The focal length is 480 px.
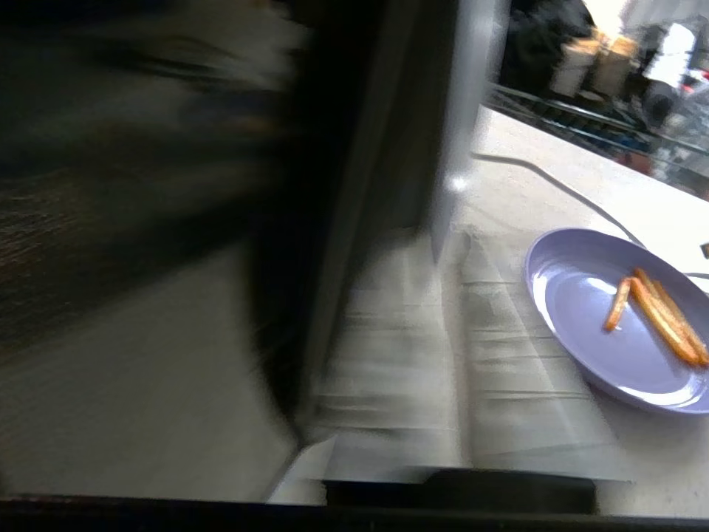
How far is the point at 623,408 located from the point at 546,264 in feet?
0.467

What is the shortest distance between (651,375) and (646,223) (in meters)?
0.248

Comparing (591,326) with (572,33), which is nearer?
(591,326)

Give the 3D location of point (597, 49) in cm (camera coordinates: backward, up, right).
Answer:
(-97.9, 46.4, 52.0)

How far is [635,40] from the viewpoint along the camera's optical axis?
991 millimetres

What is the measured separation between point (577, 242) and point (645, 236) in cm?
14.2

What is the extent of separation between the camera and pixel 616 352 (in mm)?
381

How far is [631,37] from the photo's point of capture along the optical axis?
0.997 metres

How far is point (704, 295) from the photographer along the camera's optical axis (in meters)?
0.412

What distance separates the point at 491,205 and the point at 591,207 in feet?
0.460

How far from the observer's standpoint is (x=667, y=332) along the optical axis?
1.301 ft

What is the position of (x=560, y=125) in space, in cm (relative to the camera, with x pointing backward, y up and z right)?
(-102.1, 31.0, 45.6)

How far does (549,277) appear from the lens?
1.389 feet

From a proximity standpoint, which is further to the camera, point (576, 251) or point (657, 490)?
point (576, 251)

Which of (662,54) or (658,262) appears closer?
(658,262)

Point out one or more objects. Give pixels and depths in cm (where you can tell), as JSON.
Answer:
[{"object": "lavender plate", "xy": [634, 325], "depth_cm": 40.8}, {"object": "cable", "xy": [568, 190]}]

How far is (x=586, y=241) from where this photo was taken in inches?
17.38

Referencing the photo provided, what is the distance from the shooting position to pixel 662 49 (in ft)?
3.105
